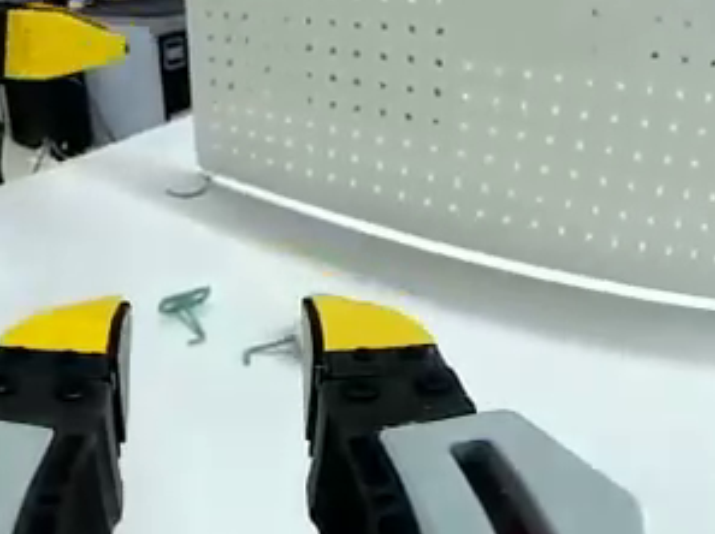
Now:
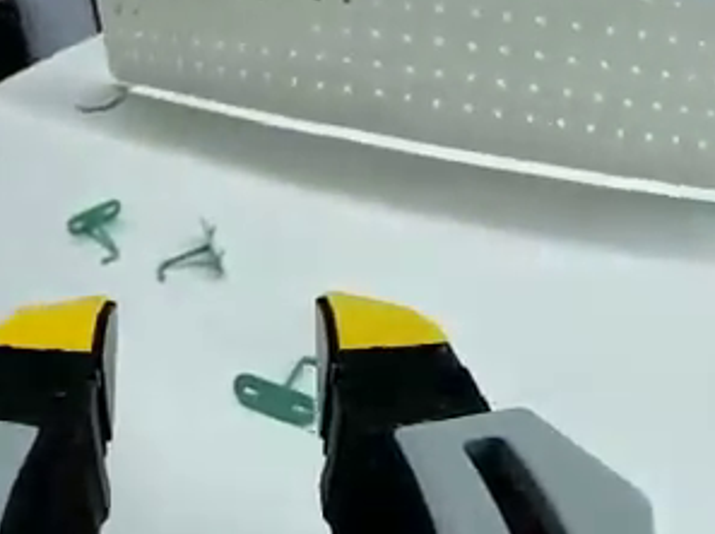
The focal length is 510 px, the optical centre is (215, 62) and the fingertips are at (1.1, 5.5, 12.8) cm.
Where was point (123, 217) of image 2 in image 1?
[211, 302]
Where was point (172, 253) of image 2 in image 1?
[258, 341]
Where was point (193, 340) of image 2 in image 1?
[274, 419]
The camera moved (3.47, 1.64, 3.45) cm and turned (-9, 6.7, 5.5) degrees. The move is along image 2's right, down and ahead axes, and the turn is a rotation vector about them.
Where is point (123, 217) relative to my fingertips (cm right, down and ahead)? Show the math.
Same point in image 1: (211, 302)
Lens distortion: too large to triangulate
Depth by eye ~ 37.6 cm
Right of the camera ~ -7.0 cm
Down from the camera ~ 12.0 cm
From the fingertips = (right, down, depth) - fingertips = (-7.0, 12.0, 37.6) - (1.1, 5.5, 12.8) = (-8.1, 6.5, 24.8) cm
Between the fingers? no
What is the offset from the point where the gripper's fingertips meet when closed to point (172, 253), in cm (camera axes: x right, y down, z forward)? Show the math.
Same point in image 1: (258, 341)
Lens distortion: too large to triangulate
Depth by eye ~ 33.1 cm
Right of the camera ~ -2.9 cm
Down from the camera ~ 13.1 cm
From the fingertips = (right, down, depth) - fingertips = (-2.9, 13.1, 33.1) - (1.1, 5.5, 12.8) = (-4.0, 7.6, 20.3) cm
Between the fingers? no
